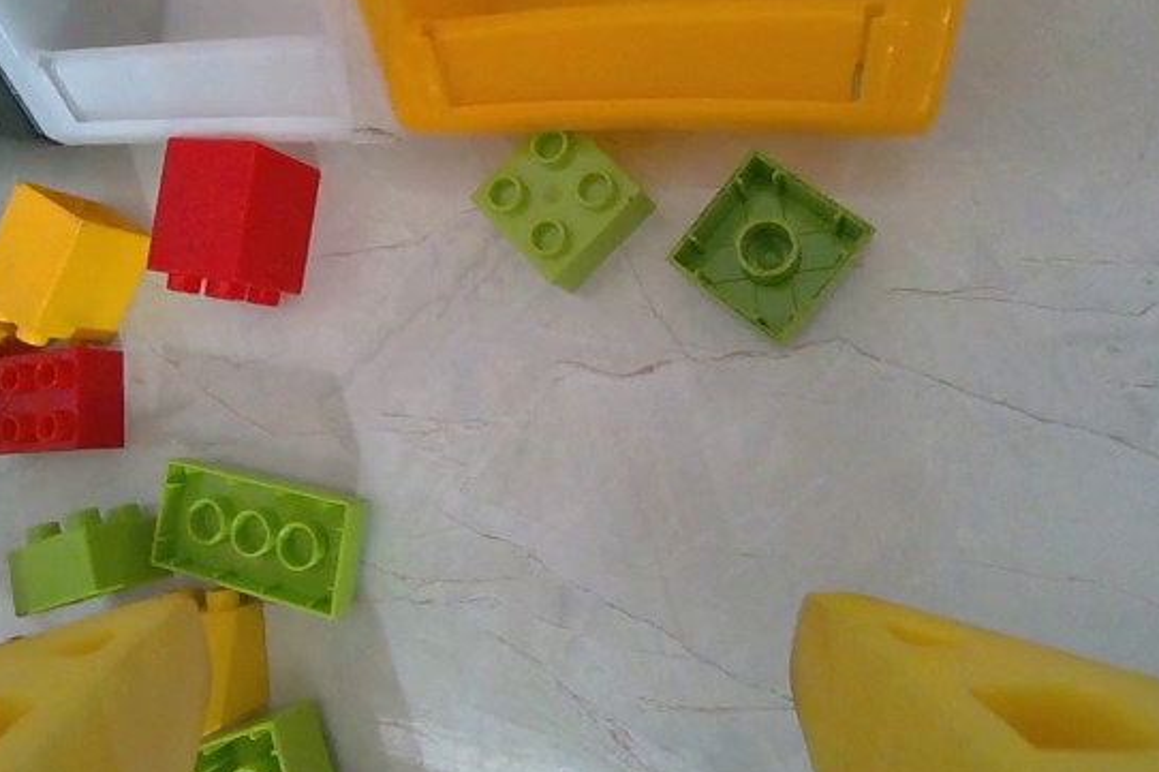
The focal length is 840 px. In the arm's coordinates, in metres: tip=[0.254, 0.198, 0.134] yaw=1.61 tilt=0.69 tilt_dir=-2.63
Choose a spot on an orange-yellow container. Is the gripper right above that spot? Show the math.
Orange-yellow container: at (644, 65)
Going straight down, the gripper lands at: (670, 532)
Offset right in the image ≈ 0.006 m (measured in the arm's xy plane; from this camera angle, the point appears left of the landing spot)
Offset up in the image ≈ 0.102 m
Image right, in the arm's axes = (cos(yaw), sin(yaw)) = (cos(1.61), sin(1.61)) = (-0.039, 0.999)
Image up, in the arm's axes = (-sin(yaw), cos(yaw)) = (-0.999, -0.039)
Move = offset right * image right + offset up * image up = 0.006 * (-0.039, 0.999) + 0.102 * (-0.999, -0.039) = (-0.102, 0.002) m
Target = tip + move = (0.254, 0.198) + (-0.102, 0.002) = (0.152, 0.200) m
Length of the move = sqrt((-0.102)^2 + 0.002^2) = 0.102 m
Lined up (within 0.02 m)? 0.102 >= 0.02, so no
